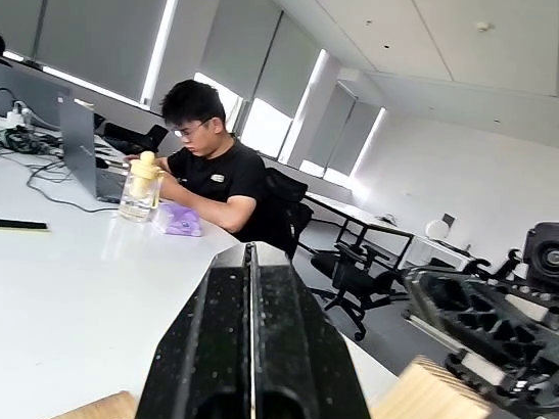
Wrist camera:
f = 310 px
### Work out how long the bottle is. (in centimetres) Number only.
17.7

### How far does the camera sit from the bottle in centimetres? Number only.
79.2

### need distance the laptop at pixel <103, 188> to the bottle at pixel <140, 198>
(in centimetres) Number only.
16.0

